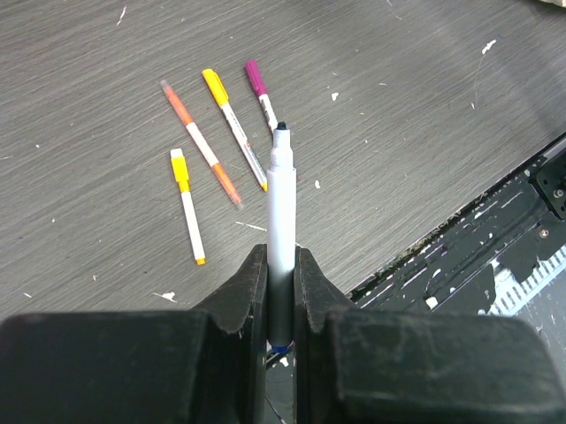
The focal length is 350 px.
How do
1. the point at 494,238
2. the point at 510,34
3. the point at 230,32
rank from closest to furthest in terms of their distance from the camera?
the point at 230,32, the point at 494,238, the point at 510,34

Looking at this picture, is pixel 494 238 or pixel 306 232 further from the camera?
pixel 494 238

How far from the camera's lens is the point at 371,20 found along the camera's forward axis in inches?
16.46

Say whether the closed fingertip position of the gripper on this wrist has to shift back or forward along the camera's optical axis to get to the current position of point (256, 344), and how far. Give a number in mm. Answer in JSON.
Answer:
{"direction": "back", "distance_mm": 53}

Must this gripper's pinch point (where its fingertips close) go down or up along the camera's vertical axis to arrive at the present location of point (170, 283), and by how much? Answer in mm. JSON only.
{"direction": "down", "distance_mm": 50}

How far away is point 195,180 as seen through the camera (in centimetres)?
35.0

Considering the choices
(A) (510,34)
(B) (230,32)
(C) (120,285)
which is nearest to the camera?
(C) (120,285)

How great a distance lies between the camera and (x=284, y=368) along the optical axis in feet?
1.129

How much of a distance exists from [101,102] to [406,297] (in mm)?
379

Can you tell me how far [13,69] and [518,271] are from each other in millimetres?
585

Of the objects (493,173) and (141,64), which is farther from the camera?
(493,173)

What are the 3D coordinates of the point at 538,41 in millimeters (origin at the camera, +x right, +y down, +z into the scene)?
(350, -237, 470)

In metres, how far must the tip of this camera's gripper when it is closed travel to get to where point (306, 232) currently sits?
0.219

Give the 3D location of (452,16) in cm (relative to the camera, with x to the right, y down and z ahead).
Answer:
(22.0, -25.6, 44.5)

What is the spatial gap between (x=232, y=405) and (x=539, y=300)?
481mm

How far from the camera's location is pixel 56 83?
333mm

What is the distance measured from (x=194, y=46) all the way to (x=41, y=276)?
0.273 metres

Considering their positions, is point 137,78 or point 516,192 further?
point 516,192

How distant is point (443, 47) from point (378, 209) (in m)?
0.234

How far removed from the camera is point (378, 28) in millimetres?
419

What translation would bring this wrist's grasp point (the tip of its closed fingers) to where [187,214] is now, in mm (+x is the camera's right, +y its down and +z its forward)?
(-91, -16, 189)

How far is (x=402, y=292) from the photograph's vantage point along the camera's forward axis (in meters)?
0.382

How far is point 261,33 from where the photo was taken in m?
0.386

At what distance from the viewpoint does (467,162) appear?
0.421m

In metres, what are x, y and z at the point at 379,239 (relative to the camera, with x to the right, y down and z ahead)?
(0.107, 0.030, 0.384)

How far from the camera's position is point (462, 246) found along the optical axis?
405 millimetres

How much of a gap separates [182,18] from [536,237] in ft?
1.600
